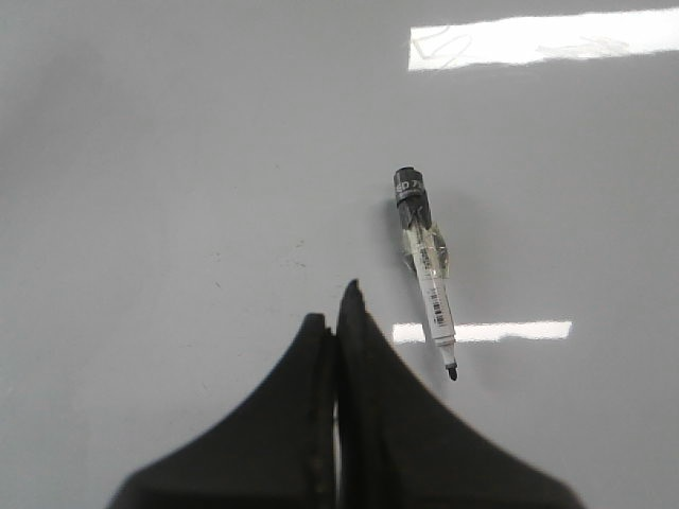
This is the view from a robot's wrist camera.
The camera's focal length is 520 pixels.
Of pixel (210,344) and pixel (412,454), the one farther from the camera is pixel (210,344).
From the camera, pixel (210,101) is more distant than pixel (530,413) by 6.0 cm.
Pixel (174,413) appears at a camera distance of 33.6 cm.
Along the camera's viewing axis, pixel (250,99) is 38.9 cm out.
Looking through the camera, pixel (523,301) is about 34.7 cm away.
The distance from pixel (412,454) to pixel (530,413) is 29.8 cm.
